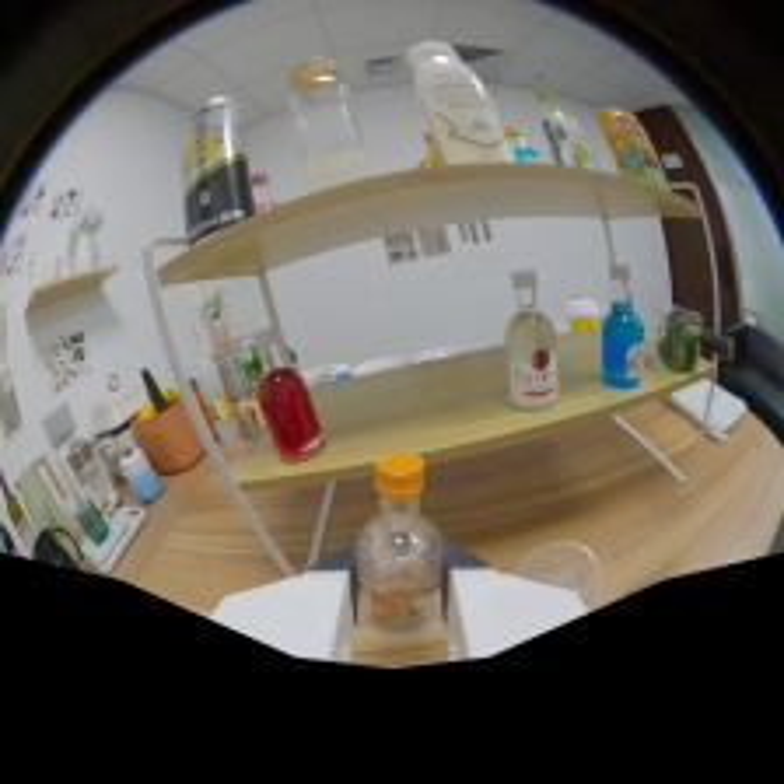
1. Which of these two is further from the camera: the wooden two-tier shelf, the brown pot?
the brown pot
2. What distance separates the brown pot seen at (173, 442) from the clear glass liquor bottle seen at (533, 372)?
about 696 millimetres
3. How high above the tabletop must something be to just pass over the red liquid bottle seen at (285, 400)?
about 227 millimetres
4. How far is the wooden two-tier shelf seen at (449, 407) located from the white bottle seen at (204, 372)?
about 617 millimetres
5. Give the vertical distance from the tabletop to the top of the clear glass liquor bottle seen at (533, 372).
about 251 millimetres
